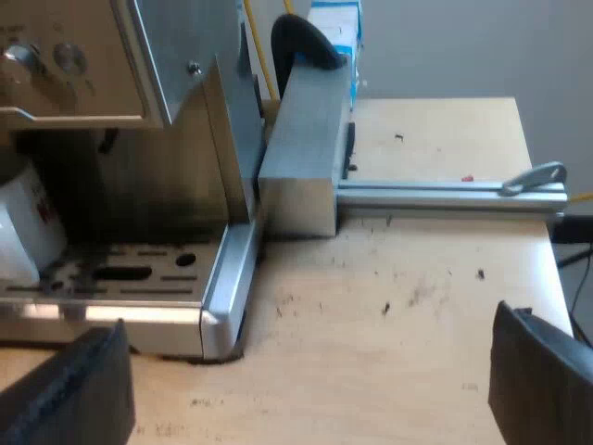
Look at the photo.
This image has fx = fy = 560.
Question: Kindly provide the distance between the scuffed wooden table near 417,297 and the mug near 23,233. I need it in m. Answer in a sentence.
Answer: Going straight from the scuffed wooden table near 417,297 to the mug near 23,233 covers 0.361 m.

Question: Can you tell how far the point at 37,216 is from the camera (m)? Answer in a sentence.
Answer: Looking through the camera, the point at 37,216 is about 0.510 m away.

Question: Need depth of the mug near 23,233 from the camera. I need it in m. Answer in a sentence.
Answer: In camera coordinates, the mug near 23,233 has a depth of 0.489 m.

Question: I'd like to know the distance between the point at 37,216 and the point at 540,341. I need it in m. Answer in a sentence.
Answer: Between the point at 37,216 and the point at 540,341, the distance is 0.504 m.

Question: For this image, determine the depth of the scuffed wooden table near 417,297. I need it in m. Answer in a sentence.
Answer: The scuffed wooden table near 417,297 lies at roughly 0.551 m from the camera.

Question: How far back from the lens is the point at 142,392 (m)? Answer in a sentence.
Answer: The photo places the point at 142,392 at a depth of 0.497 m.

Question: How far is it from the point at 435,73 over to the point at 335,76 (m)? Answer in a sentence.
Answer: From the point at 435,73 to the point at 335,76 it is 0.666 m.

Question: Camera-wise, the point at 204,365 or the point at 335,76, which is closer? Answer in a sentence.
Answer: In this photo, of the point at 204,365 and the point at 335,76, the one closer to the camera is the point at 204,365.

